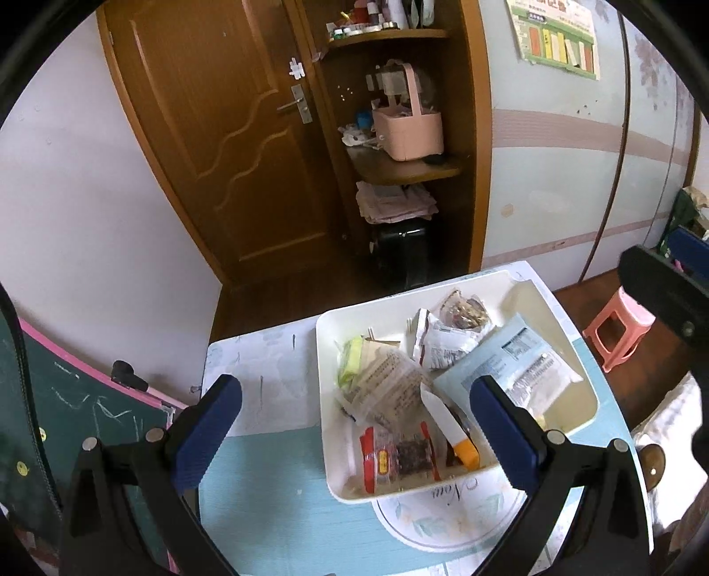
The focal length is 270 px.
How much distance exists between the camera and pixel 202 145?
98.4 centimetres

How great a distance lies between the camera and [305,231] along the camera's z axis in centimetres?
144.4

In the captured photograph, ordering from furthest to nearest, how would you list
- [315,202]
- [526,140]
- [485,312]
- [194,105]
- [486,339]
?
[315,202]
[194,105]
[526,140]
[485,312]
[486,339]

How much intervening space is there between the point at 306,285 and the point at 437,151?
3.306 feet

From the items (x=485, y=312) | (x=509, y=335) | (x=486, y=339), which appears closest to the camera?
(x=509, y=335)

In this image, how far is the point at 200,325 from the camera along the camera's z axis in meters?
1.264

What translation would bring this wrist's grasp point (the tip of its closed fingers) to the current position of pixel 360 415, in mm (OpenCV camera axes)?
(9, 105, 180)

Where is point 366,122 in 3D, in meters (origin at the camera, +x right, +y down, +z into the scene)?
(0.058, -0.743, 0.968)

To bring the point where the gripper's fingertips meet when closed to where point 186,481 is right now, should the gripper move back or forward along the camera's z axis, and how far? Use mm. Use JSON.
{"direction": "back", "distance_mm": 73}

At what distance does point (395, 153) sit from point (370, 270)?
0.791m

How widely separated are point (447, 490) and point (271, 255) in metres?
1.458

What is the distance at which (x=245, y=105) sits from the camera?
0.895 m

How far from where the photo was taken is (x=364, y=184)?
46.06 inches

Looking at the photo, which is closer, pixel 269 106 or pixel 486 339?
pixel 486 339

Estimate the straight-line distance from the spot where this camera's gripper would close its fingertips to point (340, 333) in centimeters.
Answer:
26.8

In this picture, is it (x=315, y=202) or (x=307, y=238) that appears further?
(x=307, y=238)

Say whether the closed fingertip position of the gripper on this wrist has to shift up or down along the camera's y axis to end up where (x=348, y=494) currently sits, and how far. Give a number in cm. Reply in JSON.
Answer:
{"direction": "down", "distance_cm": 17.2}

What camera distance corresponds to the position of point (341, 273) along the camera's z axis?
4.973 ft

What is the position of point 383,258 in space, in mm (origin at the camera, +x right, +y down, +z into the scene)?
(134, -181, 1163)

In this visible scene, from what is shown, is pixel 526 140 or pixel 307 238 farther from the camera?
pixel 307 238

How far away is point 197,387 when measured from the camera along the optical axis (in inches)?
43.14

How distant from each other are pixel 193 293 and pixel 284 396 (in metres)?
1.143

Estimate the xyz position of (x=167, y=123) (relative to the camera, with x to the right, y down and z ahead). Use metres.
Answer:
(-0.861, -0.821, 0.844)

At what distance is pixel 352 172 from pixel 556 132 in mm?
921

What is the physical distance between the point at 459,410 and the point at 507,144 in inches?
27.74

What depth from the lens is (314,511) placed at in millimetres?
272

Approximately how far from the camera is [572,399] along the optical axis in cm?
24.2
